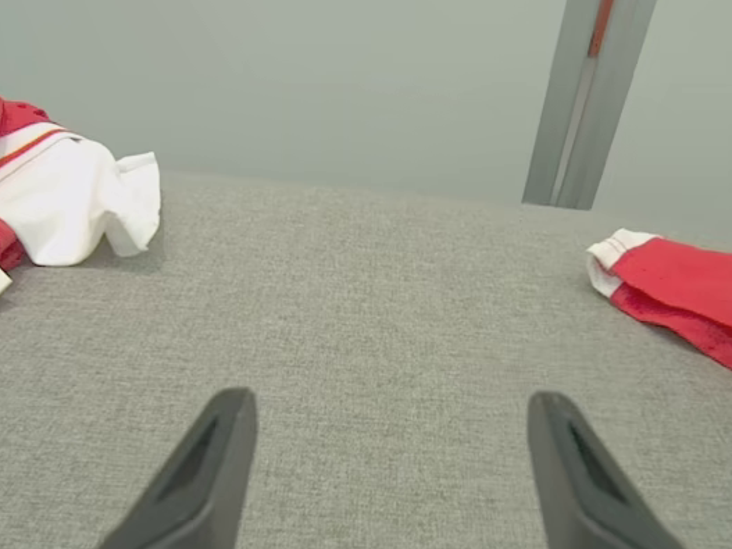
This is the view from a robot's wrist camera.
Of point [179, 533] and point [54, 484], point [54, 484] is lower.
